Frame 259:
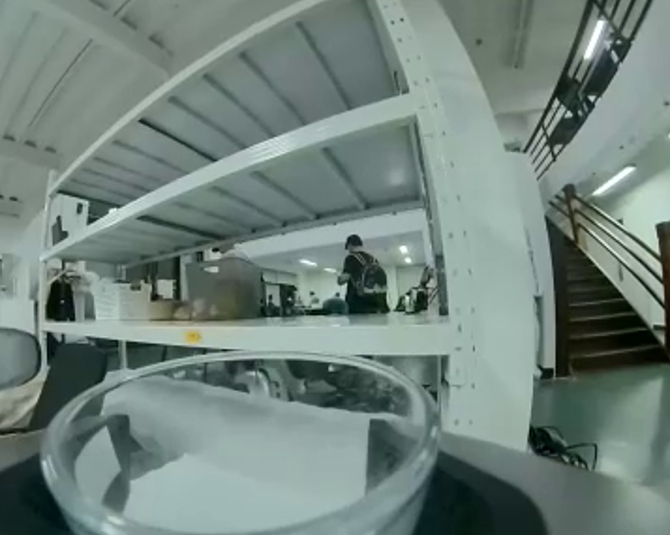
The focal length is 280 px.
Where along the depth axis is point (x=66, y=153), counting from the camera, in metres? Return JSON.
{"result_m": 2.10}
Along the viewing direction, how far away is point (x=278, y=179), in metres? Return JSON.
{"result_m": 0.79}
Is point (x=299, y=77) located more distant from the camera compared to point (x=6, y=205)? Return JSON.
{"result": false}
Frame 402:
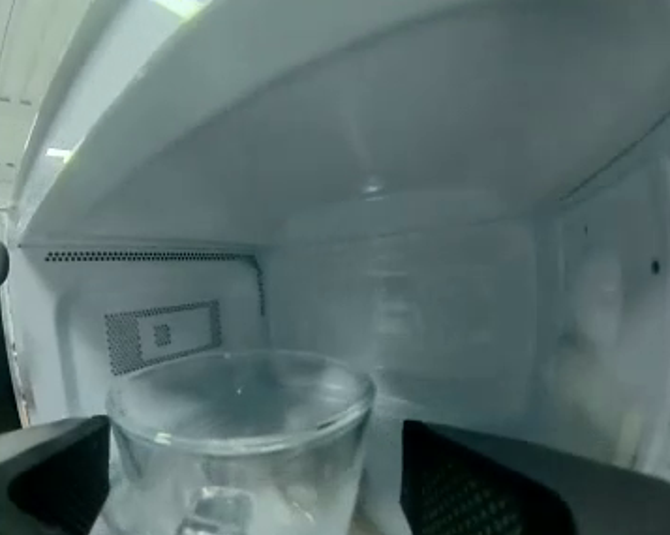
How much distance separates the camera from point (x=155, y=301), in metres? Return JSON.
{"result_m": 0.22}
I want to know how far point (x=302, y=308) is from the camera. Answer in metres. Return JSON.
{"result_m": 0.31}
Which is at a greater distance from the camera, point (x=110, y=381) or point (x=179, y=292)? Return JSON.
{"result": "point (x=179, y=292)"}
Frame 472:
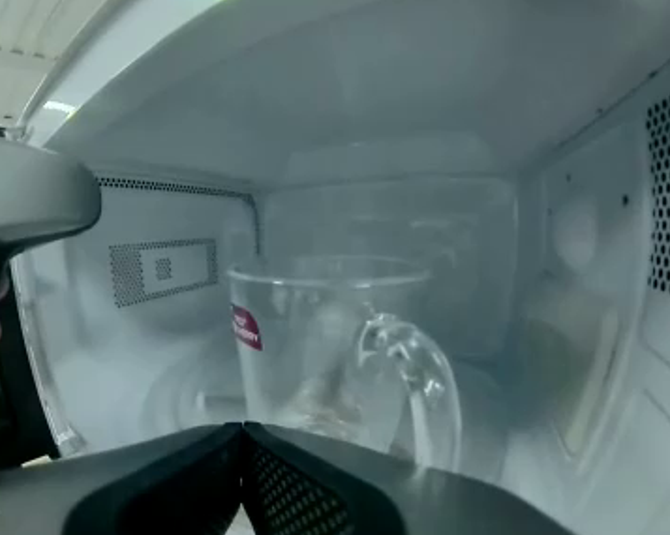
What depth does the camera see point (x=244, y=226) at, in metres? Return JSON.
{"result_m": 0.32}
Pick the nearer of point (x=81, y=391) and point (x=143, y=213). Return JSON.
{"result": "point (x=81, y=391)"}
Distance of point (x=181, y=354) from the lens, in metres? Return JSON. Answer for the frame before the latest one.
{"result_m": 0.25}
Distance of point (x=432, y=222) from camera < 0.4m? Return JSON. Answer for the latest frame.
{"result": true}
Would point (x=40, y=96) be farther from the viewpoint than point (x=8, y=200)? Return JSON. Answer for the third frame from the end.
{"result": false}
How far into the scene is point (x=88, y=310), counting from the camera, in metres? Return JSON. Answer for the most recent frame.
{"result_m": 0.16}
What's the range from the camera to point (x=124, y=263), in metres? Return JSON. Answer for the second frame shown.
{"result_m": 0.18}
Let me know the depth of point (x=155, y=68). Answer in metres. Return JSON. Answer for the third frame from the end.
{"result_m": 1.41}
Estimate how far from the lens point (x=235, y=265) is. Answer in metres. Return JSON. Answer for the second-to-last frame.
{"result_m": 0.30}
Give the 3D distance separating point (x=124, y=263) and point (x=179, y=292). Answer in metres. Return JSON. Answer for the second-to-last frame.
{"result_m": 0.07}
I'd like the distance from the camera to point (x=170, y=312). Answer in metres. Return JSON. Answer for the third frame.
{"result_m": 0.24}
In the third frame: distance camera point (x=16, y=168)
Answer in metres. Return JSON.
{"result_m": 0.04}
